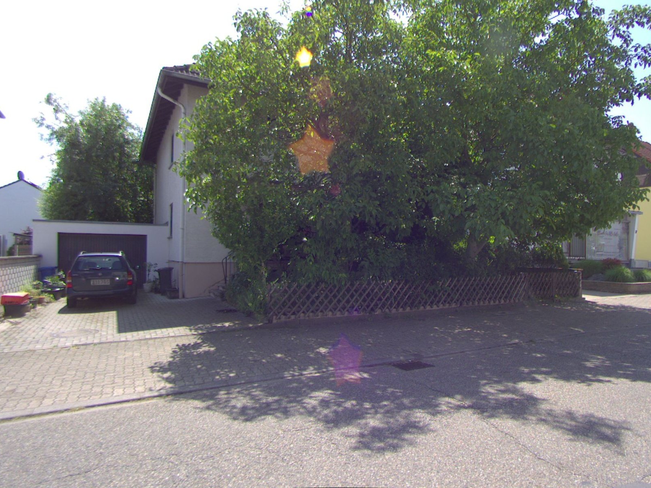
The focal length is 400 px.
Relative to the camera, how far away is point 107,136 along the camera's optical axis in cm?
1913

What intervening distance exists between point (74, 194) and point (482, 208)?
62.5 ft

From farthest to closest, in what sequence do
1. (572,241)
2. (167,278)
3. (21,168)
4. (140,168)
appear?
(21,168), (140,168), (572,241), (167,278)

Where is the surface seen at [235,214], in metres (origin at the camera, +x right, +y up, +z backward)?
(-1.89, 0.59, -8.52)

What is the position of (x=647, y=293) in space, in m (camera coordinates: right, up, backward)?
(11.65, -1.74, -13.96)

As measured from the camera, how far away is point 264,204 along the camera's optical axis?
315 inches

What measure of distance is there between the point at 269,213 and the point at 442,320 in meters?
4.47

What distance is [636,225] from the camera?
28.4 metres

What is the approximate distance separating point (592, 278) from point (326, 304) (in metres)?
13.6

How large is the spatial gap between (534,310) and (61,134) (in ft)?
65.1

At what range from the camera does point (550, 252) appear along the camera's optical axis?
13907 millimetres

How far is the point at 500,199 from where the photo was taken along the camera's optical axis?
8543 millimetres

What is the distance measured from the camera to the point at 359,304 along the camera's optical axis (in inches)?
374

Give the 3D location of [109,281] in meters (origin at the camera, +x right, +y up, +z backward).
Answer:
(-5.79, -0.96, -11.02)

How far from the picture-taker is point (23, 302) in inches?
408

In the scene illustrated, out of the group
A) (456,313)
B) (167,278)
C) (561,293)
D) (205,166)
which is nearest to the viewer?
(205,166)

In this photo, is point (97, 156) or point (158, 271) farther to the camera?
point (97, 156)

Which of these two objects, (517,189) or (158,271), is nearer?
(517,189)

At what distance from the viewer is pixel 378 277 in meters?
9.98

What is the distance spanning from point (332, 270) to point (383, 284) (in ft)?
4.86

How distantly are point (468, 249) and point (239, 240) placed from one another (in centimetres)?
761

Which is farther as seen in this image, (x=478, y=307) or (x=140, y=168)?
(x=140, y=168)

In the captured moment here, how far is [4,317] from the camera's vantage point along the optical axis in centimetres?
840
